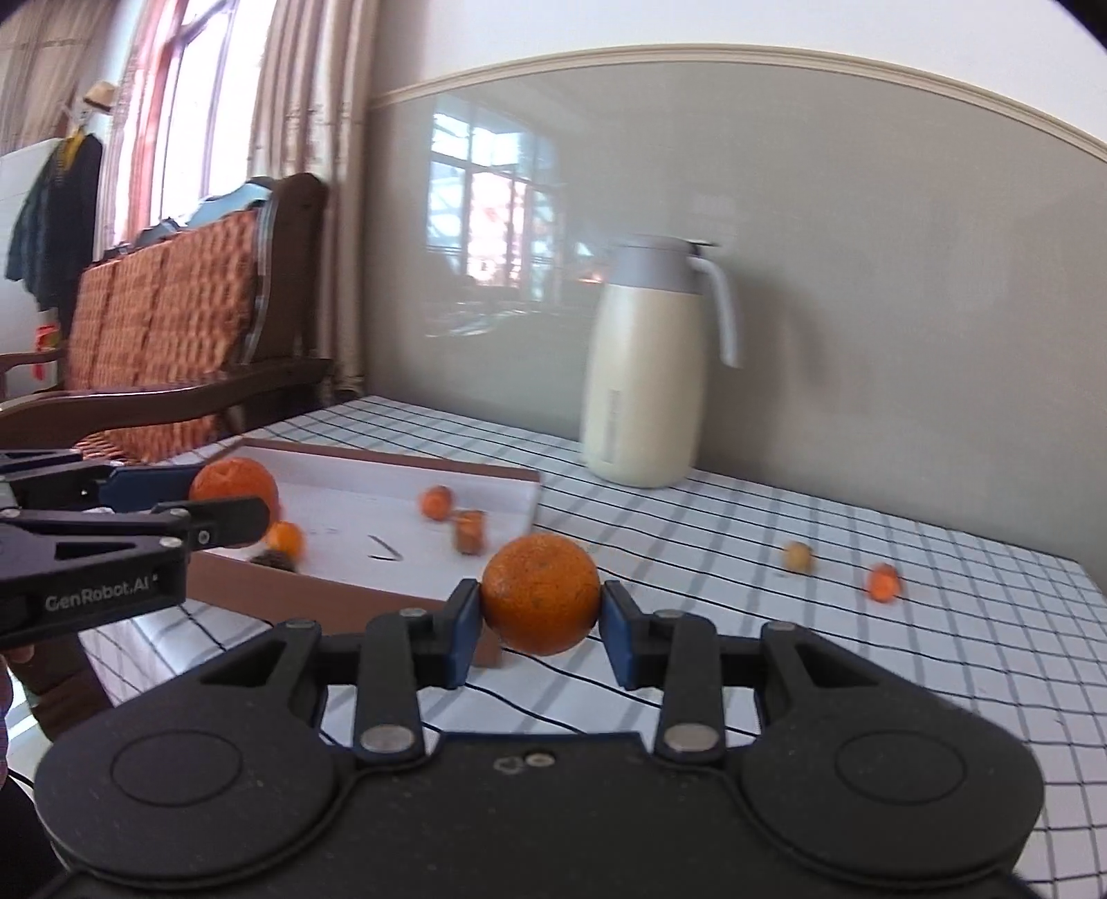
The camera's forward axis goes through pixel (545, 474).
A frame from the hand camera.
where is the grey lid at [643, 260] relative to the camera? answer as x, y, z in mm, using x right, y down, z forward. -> 105, -214, 490
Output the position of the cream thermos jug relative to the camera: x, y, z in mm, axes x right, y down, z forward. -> 109, -112, 511
